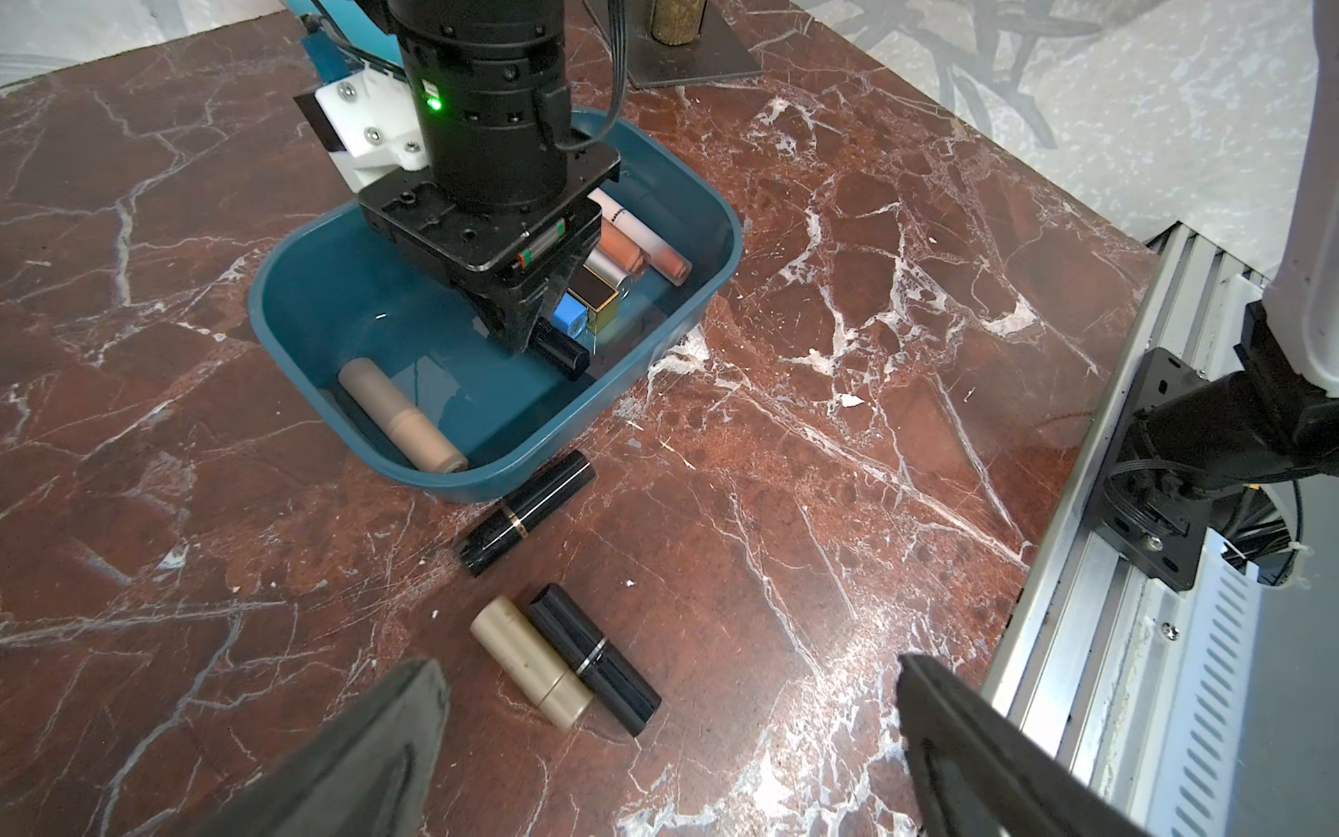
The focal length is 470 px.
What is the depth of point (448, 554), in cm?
24.7
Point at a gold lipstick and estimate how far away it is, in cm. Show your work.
Pixel: (532, 670)
Edges: (484, 608), (579, 718)
Size in pixels = √((579 - 484)² + (718 - 608)²) = 145 px
Physical size ≈ 6.4 cm
Depth = focal length × physical size / size in pixels = 470 × 6.4 / 145 = 20.7 cm
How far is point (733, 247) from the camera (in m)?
0.285
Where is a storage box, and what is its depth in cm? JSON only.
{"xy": [304, 311], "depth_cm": 24.6}
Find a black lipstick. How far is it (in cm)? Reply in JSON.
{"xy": [562, 351], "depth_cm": 28.5}
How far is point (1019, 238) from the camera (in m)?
0.449
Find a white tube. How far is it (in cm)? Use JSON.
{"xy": [616, 211], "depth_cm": 34.2}
